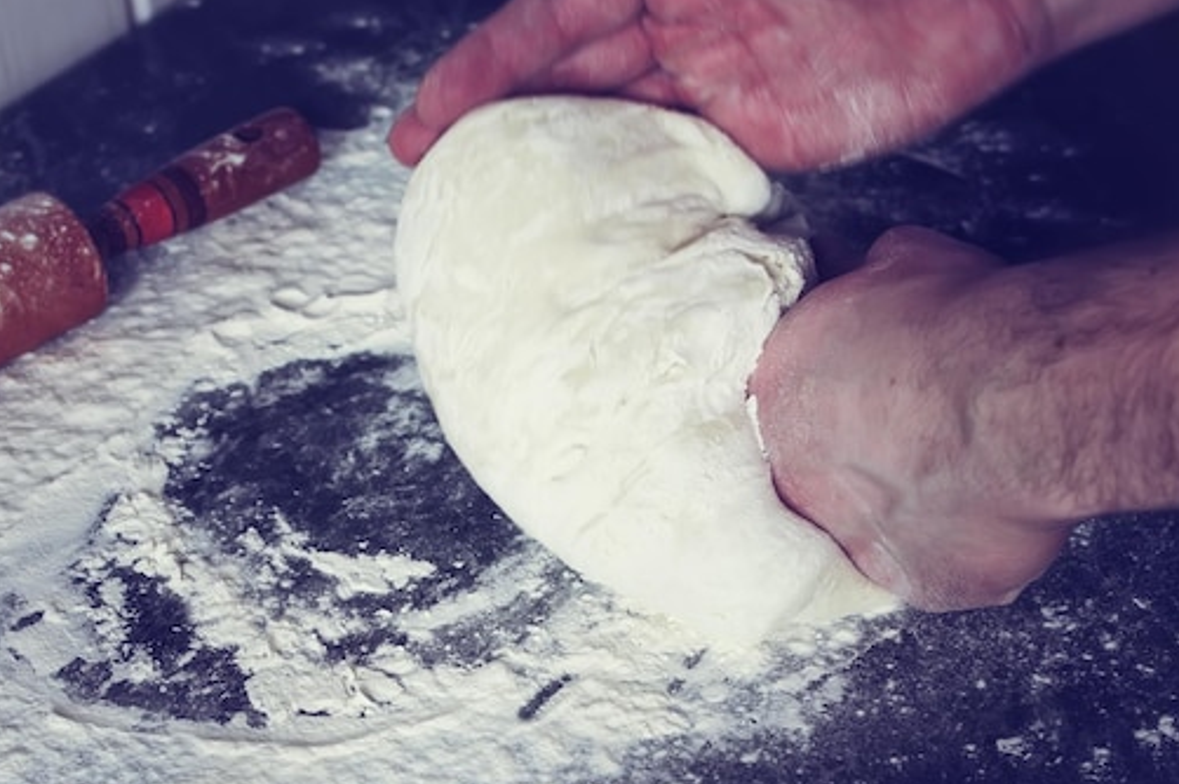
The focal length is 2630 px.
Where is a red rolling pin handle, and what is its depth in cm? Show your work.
Location: (210, 181)
Edge pixels: (95, 240), (313, 132)
Size in pixels = sqrt((313 - 95)^2 + (240 - 132)^2) = 243 px
Actual size ≈ 9.3 cm
Distance from the camera = focal length * actual size / size in pixels = 2630 * 9.3 / 243 = 100.7 cm
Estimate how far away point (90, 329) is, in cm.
97.6
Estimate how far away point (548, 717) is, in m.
0.852
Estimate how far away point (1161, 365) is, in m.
0.785
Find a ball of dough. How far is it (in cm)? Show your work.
Location: (616, 355)
Edge pixels: (499, 106), (752, 637)
Size in pixels = sqrt((752 - 499)^2 + (637 - 106)^2) = 588 px
Actual size ≈ 19.3 cm
Distance from the camera = focal length * actual size / size in pixels = 2630 * 19.3 / 588 = 86.3 cm
